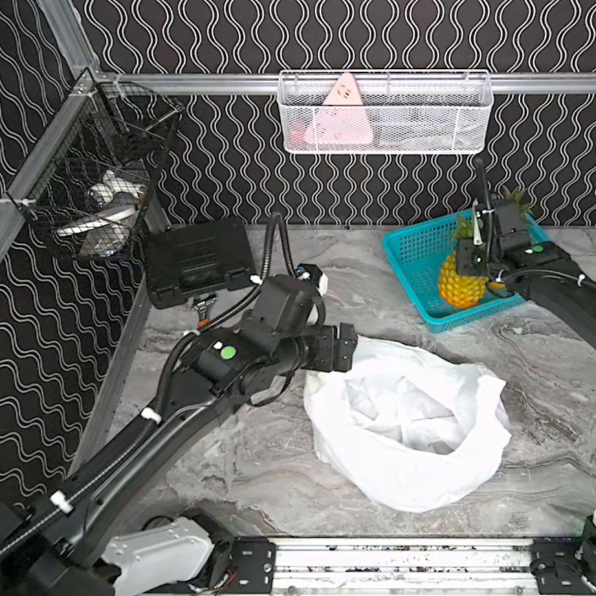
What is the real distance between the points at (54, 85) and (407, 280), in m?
0.74
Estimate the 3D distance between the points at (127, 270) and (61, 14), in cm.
52.7
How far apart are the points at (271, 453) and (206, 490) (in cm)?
12.3
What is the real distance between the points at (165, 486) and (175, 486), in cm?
1.8
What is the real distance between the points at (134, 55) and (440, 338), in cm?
82.7
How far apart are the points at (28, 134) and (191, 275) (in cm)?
40.5
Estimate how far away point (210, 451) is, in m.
0.87
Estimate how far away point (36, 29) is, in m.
0.82
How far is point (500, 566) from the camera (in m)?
0.77
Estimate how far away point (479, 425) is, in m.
0.74
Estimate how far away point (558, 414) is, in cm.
92.3
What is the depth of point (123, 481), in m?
0.43
